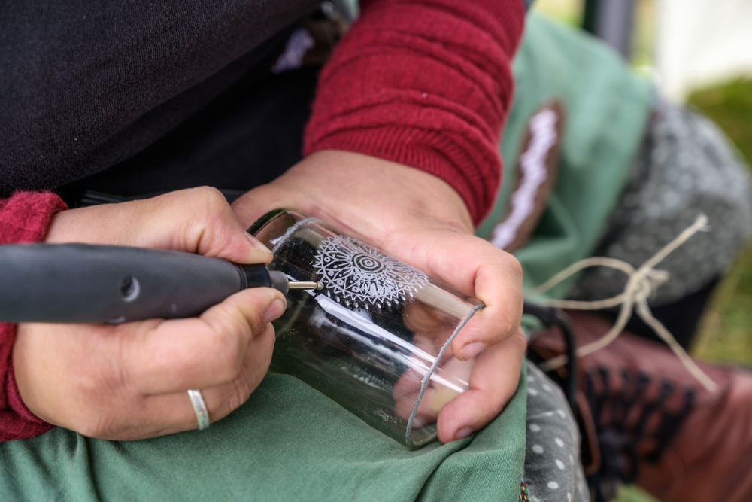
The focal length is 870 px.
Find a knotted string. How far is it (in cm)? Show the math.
Location: (629, 301)
Edges: (540, 302), (708, 229)
Size in the image = sqrt((708 - 540)^2 + (302 - 229)^2) = 183 px
Physical size: about 10.5 cm
Distance from the camera = focal length * physical size / size in the image = 870 * 10.5 / 183 = 49.9 cm
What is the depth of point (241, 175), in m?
0.377
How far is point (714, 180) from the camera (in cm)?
49.9
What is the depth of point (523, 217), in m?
0.476
